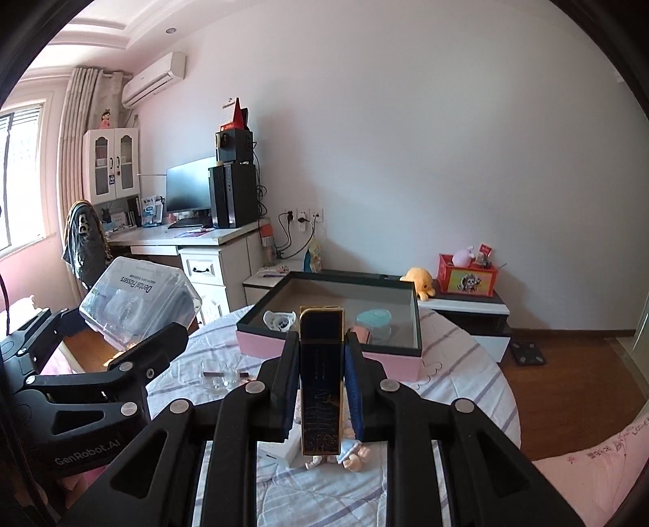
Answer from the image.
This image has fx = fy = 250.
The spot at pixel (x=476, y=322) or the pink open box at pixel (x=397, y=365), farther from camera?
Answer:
the spot at pixel (x=476, y=322)
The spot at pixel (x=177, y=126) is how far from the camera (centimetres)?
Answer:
153.9 cm
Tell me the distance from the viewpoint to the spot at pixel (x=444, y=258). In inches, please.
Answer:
51.8 in
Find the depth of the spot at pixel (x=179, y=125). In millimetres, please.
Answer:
1532 mm
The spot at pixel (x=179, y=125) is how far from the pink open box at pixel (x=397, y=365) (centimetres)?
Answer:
222.1 cm
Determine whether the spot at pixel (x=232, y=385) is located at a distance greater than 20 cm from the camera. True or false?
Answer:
true
